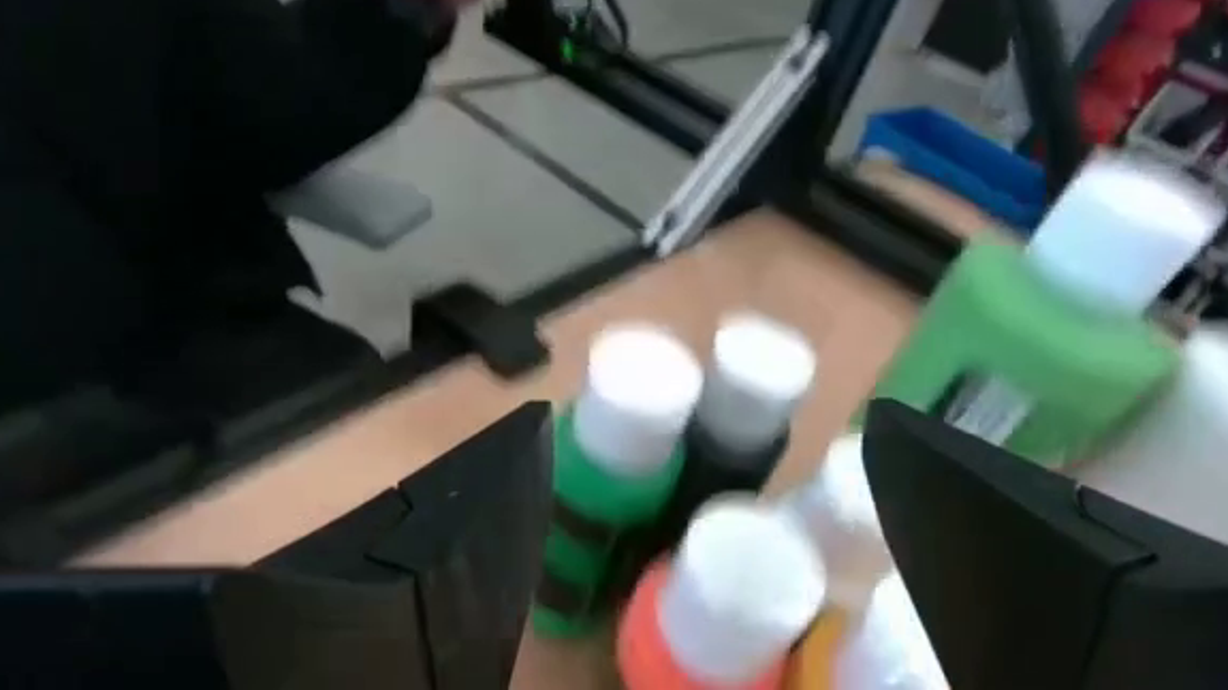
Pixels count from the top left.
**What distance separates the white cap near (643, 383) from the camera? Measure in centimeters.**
about 15.5 centimeters

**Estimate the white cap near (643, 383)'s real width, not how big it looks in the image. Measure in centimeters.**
about 2.4 centimeters

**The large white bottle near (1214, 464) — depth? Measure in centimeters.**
about 14.5 centimeters

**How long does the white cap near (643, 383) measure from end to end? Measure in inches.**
about 1.4 inches

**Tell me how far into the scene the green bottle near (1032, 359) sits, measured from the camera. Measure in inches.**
about 5.8 inches

